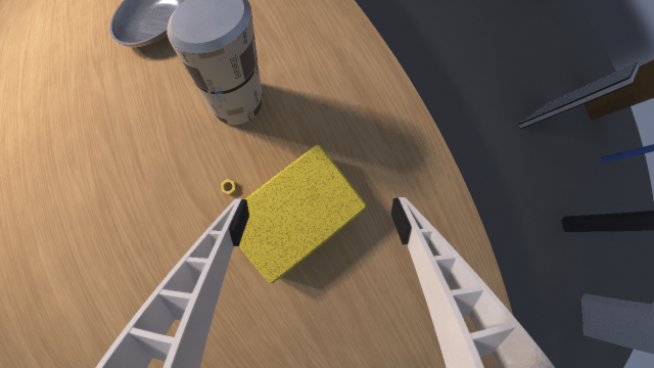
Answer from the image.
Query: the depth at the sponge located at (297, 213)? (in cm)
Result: 21.5
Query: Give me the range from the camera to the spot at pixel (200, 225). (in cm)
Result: 23.6
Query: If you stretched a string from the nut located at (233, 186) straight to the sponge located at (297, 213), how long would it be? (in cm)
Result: 7.1
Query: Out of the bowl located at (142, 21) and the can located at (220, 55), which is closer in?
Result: can
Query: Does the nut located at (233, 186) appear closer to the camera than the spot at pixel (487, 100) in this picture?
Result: yes
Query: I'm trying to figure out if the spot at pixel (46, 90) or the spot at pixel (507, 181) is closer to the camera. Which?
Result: spot at pixel (46, 90)
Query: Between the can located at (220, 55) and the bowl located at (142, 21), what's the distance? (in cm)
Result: 24.4
